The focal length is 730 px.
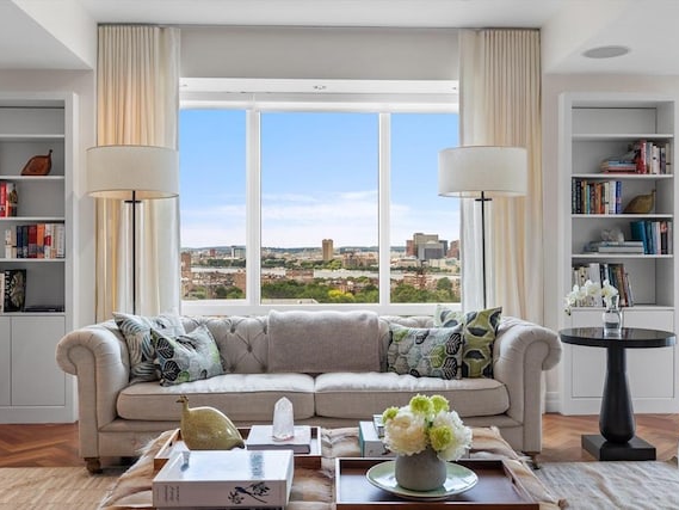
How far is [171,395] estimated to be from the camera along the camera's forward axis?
3723mm

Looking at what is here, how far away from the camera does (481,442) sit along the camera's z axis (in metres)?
2.77

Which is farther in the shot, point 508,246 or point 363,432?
point 508,246

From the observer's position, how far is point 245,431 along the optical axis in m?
2.87

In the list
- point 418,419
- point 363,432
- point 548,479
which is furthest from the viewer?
point 548,479

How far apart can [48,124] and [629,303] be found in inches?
169

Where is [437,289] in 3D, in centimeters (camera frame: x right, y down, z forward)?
(78, 28, 583)

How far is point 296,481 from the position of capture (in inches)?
91.1

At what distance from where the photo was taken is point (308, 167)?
5.81m

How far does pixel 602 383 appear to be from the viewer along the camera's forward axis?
505cm

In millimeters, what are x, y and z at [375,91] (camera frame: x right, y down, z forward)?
(274, -1253, 5617)

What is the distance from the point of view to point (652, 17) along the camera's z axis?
4.00m

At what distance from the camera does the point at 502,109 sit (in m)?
5.24

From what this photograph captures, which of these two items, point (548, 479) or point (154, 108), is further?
point (154, 108)

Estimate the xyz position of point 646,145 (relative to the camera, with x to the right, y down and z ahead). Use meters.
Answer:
(2.15, -0.77, 5.14)

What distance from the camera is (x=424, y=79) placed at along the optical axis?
17.4 ft

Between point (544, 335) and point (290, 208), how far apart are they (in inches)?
101

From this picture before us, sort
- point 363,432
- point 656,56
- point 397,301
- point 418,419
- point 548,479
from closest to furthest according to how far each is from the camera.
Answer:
point 418,419 < point 363,432 < point 548,479 < point 656,56 < point 397,301

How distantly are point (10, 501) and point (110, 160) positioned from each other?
1951 mm

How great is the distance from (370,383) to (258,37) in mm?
2708

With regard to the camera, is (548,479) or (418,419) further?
(548,479)

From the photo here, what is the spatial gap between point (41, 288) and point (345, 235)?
7.51ft

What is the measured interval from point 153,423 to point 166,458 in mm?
1365
